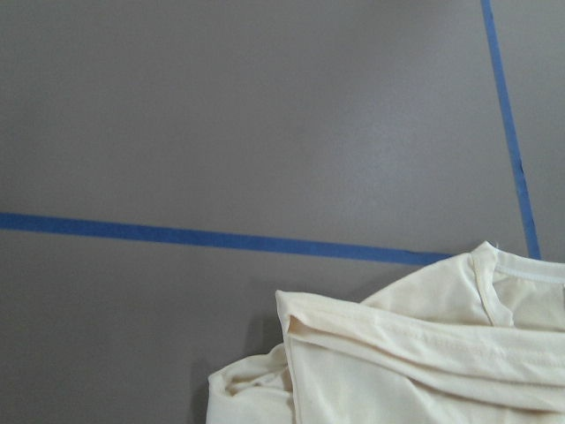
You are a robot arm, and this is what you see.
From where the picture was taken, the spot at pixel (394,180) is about 29 centimetres away.
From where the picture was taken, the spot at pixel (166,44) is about 29 centimetres away.
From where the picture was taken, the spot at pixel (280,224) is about 26 centimetres away.
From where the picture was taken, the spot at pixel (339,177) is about 29 centimetres away.
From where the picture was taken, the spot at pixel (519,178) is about 32 centimetres away.
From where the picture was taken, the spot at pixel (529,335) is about 26 centimetres away.
